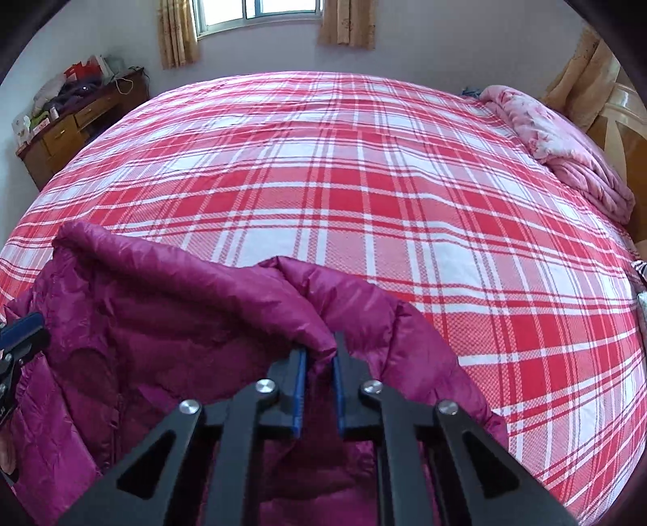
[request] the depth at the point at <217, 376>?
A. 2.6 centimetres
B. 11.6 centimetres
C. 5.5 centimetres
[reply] B
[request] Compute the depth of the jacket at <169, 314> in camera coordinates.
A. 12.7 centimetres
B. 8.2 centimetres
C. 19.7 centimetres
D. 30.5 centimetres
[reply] A
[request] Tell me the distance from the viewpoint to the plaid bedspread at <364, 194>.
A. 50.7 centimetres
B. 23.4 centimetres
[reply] B
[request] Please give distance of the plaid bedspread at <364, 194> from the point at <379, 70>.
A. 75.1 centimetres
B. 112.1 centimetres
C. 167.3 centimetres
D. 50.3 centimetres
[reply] C
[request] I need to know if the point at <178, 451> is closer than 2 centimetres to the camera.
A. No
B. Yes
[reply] A
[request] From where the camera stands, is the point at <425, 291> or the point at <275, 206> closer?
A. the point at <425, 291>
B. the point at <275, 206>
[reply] A
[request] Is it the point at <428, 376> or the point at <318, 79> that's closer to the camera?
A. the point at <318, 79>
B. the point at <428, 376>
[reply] B
